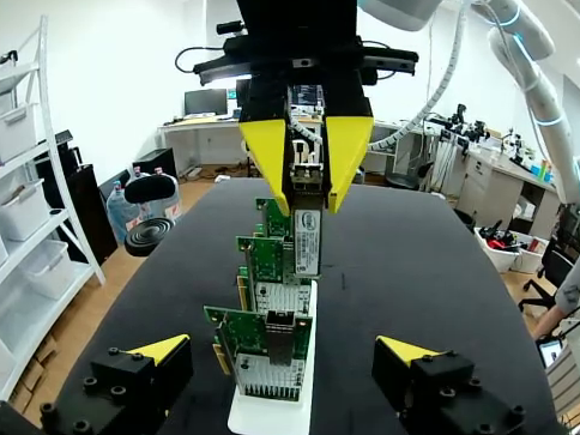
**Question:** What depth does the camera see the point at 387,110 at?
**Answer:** 262.6 centimetres.

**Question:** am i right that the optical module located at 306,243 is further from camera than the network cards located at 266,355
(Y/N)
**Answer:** N.

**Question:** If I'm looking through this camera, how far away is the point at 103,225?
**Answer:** 152.2 centimetres.

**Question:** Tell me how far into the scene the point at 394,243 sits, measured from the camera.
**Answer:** 46.1 centimetres.

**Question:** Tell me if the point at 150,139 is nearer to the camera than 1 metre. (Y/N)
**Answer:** N.

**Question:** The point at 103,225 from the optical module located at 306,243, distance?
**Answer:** 198.8 centimetres.

